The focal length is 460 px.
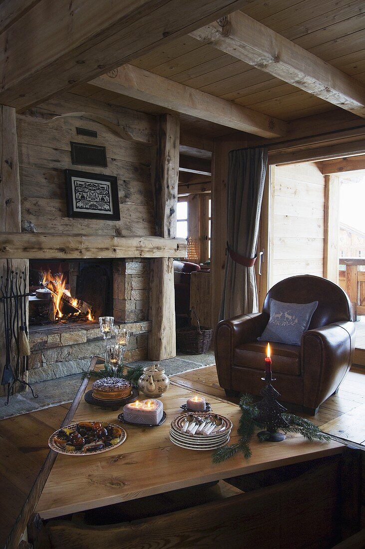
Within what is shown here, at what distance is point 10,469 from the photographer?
2357 mm

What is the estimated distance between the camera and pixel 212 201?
17.1 feet

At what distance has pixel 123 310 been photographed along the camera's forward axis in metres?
4.40

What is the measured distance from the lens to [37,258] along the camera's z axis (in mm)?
3631

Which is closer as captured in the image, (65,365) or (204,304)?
(65,365)

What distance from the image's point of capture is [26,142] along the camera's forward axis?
365 cm

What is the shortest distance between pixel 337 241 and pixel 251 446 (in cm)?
412

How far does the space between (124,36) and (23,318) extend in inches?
89.8

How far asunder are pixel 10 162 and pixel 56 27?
1381 millimetres

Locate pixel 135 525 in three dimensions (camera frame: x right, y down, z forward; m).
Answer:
(-0.15, 0.78, 1.42)

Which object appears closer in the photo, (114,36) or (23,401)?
(114,36)

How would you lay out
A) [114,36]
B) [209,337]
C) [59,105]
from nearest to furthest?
[114,36] → [59,105] → [209,337]

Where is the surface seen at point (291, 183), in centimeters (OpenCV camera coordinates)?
(123, -103, 514)

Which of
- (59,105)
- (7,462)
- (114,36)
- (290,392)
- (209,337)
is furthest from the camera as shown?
(209,337)

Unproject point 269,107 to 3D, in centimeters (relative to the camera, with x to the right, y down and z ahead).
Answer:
(80, -154, 421)

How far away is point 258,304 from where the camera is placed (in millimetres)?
4965

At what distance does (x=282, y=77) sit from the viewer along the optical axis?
10.1 feet

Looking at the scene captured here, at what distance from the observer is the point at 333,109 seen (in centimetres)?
422

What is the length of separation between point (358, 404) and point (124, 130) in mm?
3045

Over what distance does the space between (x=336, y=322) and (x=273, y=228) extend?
1744 millimetres

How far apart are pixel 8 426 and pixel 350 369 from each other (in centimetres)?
302

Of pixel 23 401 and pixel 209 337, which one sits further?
pixel 209 337

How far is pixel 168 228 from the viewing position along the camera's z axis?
4527 mm
